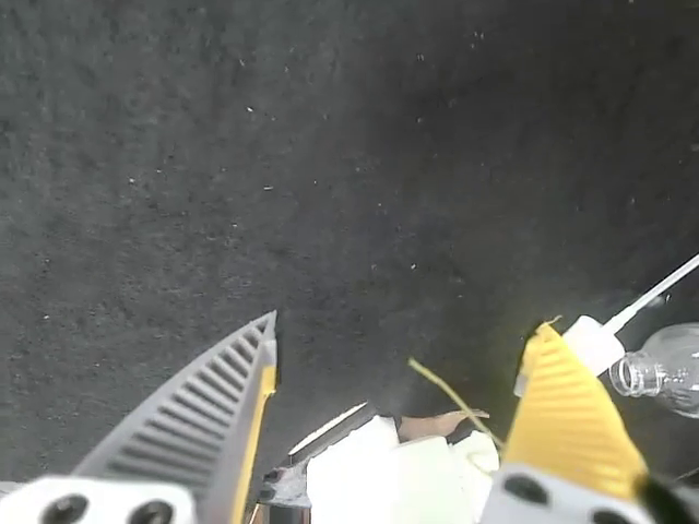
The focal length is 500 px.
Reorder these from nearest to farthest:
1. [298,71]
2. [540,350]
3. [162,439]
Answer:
[162,439] → [540,350] → [298,71]

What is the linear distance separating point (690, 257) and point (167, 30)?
22.1 cm

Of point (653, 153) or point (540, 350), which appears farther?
point (653, 153)

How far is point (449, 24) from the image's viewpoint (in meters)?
0.16

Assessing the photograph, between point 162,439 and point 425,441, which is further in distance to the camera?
point 425,441

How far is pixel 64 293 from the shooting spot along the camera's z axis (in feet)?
0.67

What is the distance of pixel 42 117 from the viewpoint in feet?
0.54

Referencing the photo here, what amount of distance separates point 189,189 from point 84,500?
12.9 cm

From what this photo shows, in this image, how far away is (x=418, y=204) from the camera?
0.19m

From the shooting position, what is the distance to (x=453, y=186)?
188 mm

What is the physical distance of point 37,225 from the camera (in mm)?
187

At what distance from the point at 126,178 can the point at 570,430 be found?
15.9 centimetres

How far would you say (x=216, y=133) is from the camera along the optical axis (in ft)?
0.57

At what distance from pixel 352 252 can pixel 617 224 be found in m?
0.11

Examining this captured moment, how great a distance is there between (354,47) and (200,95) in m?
0.05

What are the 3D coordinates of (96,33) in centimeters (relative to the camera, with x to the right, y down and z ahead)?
(-7.4, -6.9, 15.5)

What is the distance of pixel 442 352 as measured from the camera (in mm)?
229

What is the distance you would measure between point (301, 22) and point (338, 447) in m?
0.20

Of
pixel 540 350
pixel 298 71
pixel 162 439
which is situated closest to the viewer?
pixel 162 439

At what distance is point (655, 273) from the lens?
0.21 meters

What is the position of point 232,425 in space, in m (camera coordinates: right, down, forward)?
(-0.020, 0.032, 0.093)

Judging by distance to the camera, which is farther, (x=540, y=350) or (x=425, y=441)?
(x=425, y=441)

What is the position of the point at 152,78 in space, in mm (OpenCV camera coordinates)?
(-60, -58, 162)
